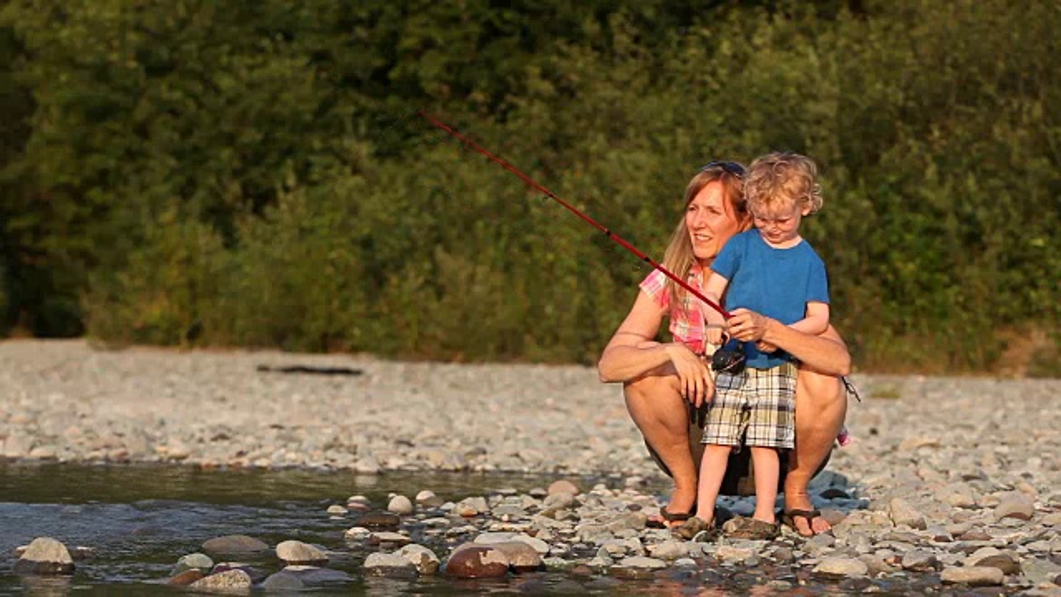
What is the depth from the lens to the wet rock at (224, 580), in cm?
856.6
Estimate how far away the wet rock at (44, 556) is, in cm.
903.6
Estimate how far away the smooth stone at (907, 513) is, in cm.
1075.3
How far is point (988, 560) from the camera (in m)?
9.143
